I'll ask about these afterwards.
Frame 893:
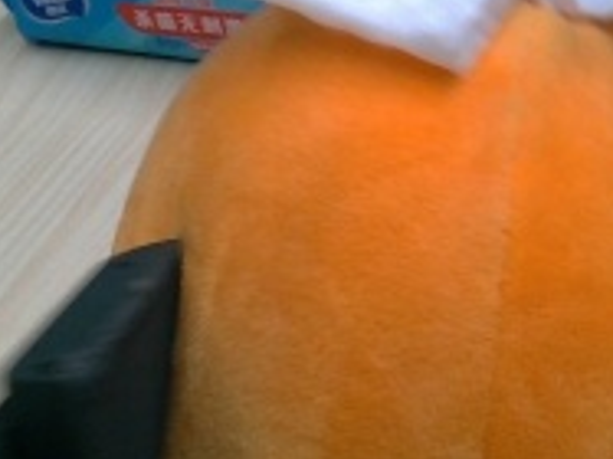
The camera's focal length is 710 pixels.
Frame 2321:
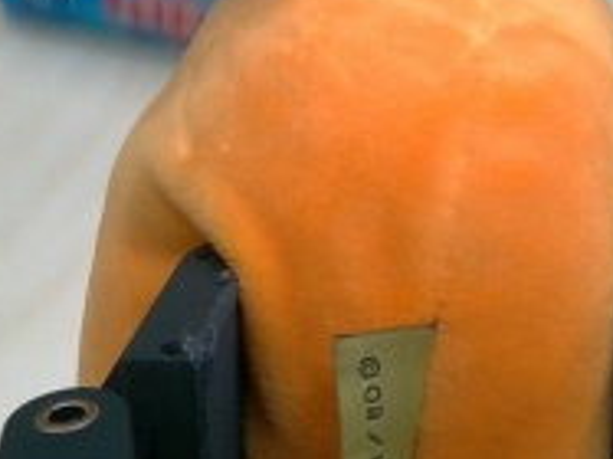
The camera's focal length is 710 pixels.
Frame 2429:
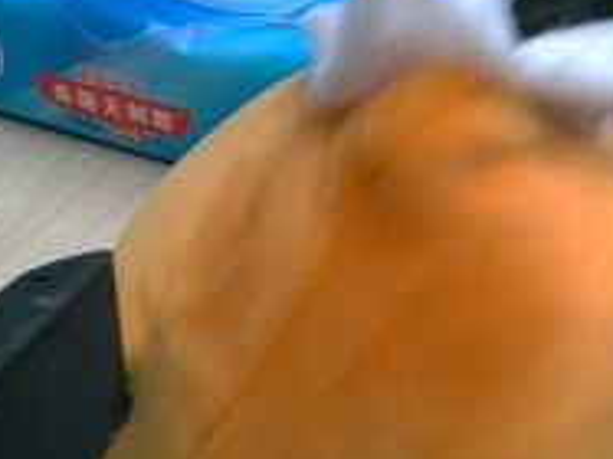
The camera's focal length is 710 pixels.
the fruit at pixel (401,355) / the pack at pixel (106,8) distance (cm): 20
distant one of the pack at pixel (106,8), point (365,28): pack at pixel (106,8)
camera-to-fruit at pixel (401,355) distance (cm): 8
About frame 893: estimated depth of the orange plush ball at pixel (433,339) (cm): 7
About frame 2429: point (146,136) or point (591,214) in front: point (591,214)
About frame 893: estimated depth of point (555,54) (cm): 9
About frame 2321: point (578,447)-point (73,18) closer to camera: point (578,447)
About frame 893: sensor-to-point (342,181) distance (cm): 8
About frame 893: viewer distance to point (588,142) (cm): 8
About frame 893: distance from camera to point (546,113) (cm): 8
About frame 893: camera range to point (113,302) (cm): 8
